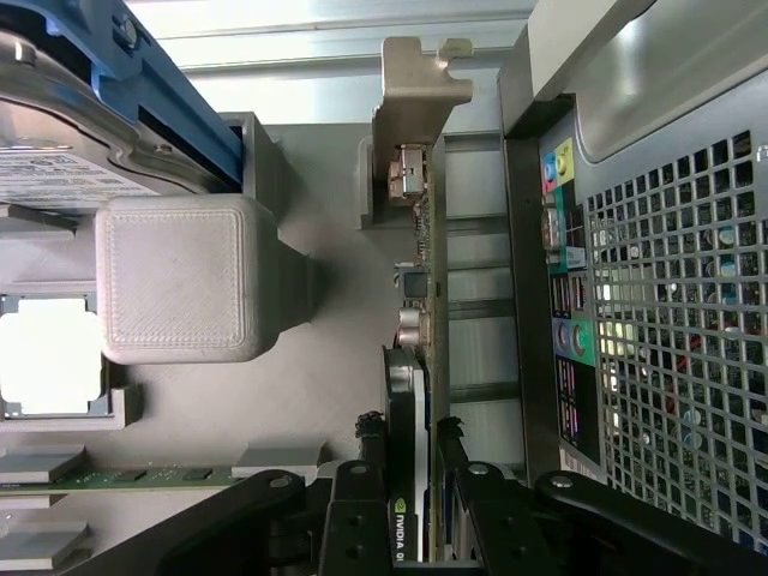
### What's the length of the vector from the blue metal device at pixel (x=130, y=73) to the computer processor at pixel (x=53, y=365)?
15.7 centimeters

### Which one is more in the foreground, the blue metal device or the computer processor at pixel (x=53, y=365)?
the blue metal device

